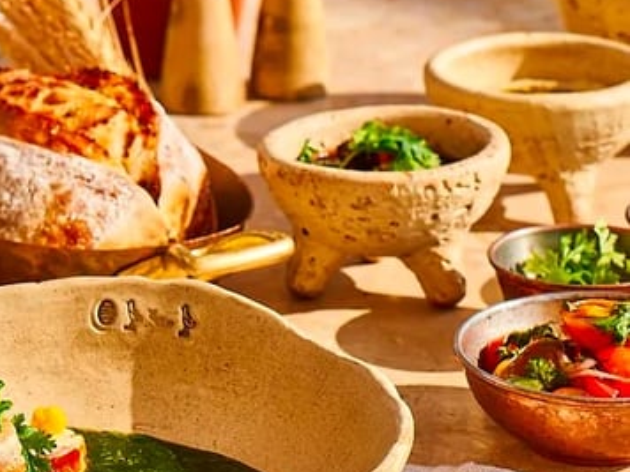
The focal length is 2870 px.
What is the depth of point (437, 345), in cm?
136.2
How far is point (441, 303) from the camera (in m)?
1.40
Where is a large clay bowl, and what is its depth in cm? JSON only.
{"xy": [99, 384], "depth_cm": 127.5}
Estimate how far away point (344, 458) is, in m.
1.18
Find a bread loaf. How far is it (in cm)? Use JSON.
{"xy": [52, 161], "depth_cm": 137.8}
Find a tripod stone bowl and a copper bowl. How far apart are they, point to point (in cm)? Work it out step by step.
Tripod stone bowl: pixel (384, 195), depth ≈ 135.6 cm
Copper bowl: pixel (46, 264), depth ≈ 135.7 cm
Offset across the image ≈ 16.3 cm
Depth offset = 135.7 - 135.6 = 0.1 cm
Straight-line distance = √(offset across the image² + depth offset²) = √(16.3² + 0.1²) = 16.3 cm
